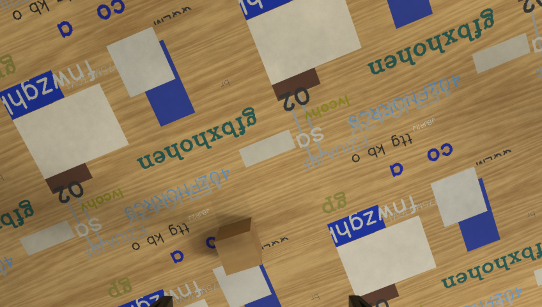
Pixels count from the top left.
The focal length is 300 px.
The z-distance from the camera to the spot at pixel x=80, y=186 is 22 cm.
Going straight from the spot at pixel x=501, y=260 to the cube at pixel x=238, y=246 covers 21 cm.
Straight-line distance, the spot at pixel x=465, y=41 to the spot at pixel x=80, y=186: 30 cm.
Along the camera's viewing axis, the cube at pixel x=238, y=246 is 21 cm out.
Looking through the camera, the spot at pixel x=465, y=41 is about 21 cm away.
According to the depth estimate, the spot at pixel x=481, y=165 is 23 cm from the camera.
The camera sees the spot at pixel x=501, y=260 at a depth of 24 cm.
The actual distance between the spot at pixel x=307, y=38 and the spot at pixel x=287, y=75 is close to 3 cm.
